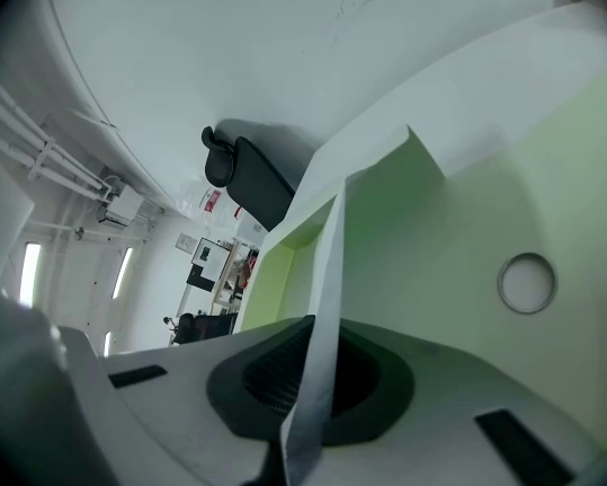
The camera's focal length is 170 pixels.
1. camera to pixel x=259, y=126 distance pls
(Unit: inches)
about 20.7 inches
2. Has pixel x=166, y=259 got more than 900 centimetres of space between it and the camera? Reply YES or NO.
NO
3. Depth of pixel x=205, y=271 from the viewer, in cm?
about 237.8 centimetres
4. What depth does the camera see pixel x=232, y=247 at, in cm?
about 261.5 centimetres
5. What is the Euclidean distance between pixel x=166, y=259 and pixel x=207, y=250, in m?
about 3.766 metres
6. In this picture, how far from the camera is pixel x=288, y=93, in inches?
about 14.3 inches
